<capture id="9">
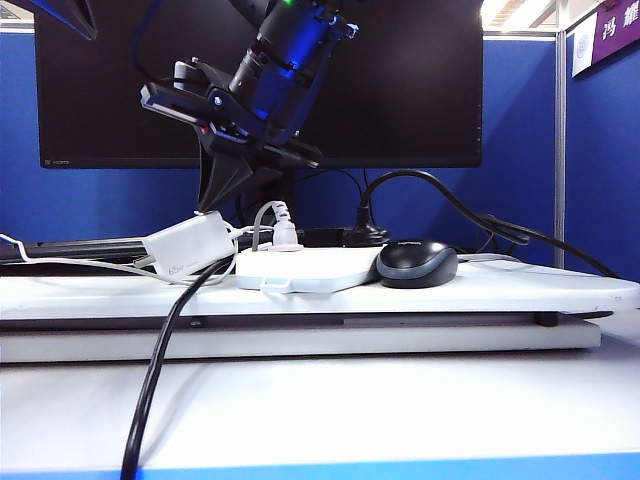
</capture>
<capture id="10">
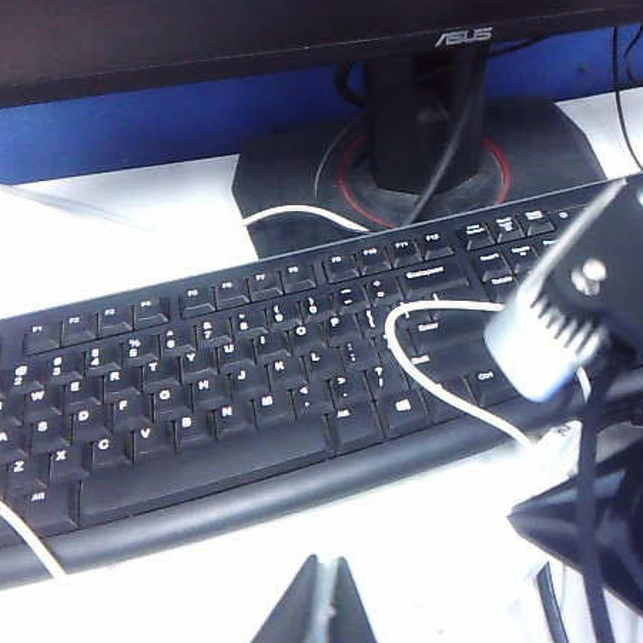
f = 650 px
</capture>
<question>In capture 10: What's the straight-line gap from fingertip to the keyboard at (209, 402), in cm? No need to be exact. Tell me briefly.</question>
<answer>It measures 23 centimetres.</answer>
